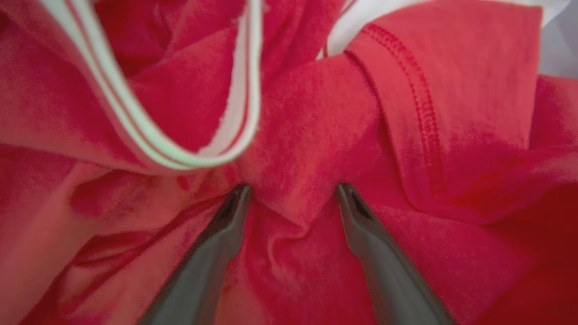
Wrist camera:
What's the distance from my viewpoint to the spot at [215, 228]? Approximately 79 millimeters.
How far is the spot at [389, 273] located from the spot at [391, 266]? Approximately 2 millimeters.
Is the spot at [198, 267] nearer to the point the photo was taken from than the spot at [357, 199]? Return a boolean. True
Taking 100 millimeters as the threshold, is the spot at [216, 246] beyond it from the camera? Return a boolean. False
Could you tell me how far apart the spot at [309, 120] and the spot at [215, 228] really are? Approximately 55 millimeters.
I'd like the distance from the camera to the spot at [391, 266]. Approximately 66 millimeters.
